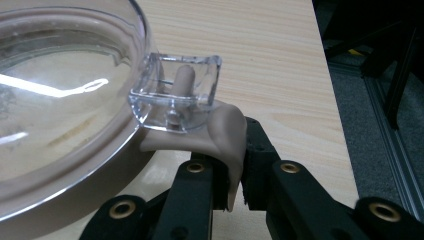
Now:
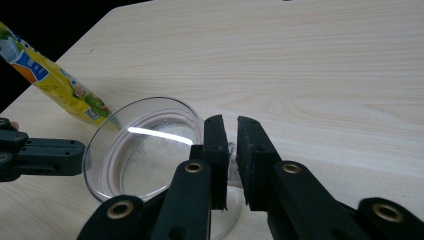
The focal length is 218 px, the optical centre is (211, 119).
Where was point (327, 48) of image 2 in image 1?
[159, 28]
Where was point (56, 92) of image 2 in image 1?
out of view
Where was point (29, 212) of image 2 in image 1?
out of view
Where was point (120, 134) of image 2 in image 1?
out of view
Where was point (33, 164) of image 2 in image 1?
out of view
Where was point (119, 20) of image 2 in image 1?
out of view
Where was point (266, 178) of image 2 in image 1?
on the gripper
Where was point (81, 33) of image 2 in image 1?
out of view
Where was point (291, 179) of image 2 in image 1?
on the gripper
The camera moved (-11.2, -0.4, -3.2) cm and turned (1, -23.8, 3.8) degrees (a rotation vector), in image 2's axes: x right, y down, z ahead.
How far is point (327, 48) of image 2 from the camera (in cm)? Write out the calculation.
Match in image 1: (159, 28)
Lens distortion: small
Without the rotation = (159, 28) rotated by (-1, 23.8, -3.8) degrees = (245, 34)
Shift in x = 245 − 327 = -82 px
Pixels from centre = 245 − 211 = 34 px
Depth = (focal length × move right − pixels from centre × move ahead) / shift = (218 × (-11.2) − 34 × (-3.2)) / (-82) = (-2441.6 − (-108.8)) / (-82) = -2332.8 / (-82) = 28.4 cm
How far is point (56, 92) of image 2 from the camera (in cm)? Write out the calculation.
Match in image 1: out of view, so can't triangulate
Depth ≈ 25.5 cm
